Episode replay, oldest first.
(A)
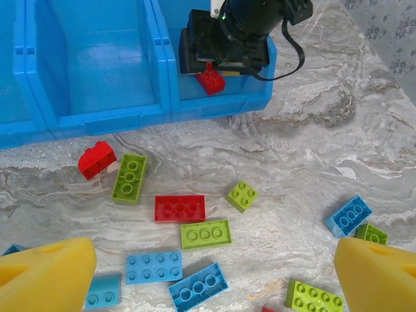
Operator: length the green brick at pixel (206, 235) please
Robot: 65 millimetres
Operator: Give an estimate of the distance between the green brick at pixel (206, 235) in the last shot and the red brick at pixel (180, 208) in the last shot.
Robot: 48 millimetres
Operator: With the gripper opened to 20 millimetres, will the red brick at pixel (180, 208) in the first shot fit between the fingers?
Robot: no
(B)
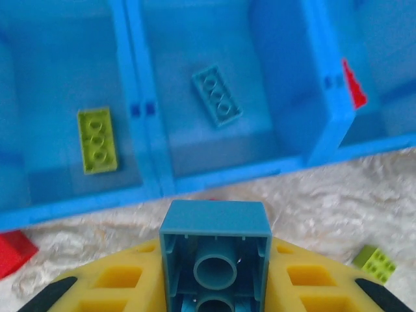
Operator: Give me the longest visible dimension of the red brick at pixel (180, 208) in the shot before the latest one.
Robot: 65 millimetres
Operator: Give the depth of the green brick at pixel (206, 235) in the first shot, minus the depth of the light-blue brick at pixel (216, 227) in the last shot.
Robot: 256 millimetres
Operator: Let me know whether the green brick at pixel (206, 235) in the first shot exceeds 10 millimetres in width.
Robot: yes
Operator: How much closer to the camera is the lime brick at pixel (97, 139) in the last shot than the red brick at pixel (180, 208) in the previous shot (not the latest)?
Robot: 68 millimetres
